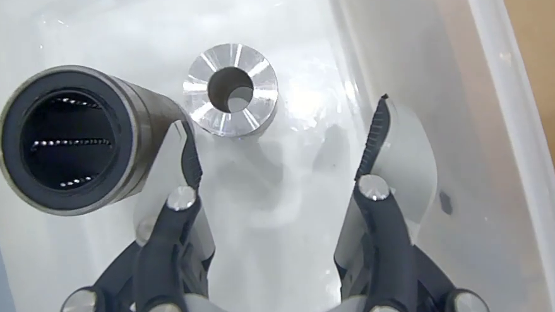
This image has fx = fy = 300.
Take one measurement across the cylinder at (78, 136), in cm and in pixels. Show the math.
Physical size ~ 5.1 cm
Endpoints: (34, 207), (116, 77)
Apparent size = sqrt((116 - 34)**2 + (207 - 77)**2) = 154 px
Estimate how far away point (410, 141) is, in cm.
9.5
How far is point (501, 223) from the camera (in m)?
0.088
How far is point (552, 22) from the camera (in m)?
0.171
